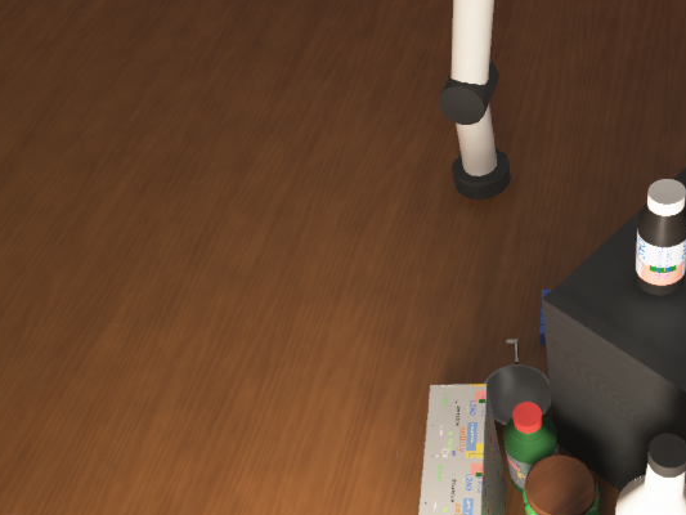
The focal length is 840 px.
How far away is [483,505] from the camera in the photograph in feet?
2.390

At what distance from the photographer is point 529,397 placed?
1.019 metres

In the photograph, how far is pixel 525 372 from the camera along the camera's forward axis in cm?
102.5

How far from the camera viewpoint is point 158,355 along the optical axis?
3.985 feet

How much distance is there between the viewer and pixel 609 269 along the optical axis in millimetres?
780

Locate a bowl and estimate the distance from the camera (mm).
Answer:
[516,390], 1030 mm

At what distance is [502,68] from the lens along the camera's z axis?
146.3cm

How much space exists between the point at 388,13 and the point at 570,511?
44.35 inches

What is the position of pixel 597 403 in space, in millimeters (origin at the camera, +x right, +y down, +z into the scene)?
(256, 147, 821)

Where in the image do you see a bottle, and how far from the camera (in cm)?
(528, 440), 86.0 cm

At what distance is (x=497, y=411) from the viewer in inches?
39.90

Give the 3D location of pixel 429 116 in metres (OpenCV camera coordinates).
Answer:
(0.147, -0.238, 1.424)

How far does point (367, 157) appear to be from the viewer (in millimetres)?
1392
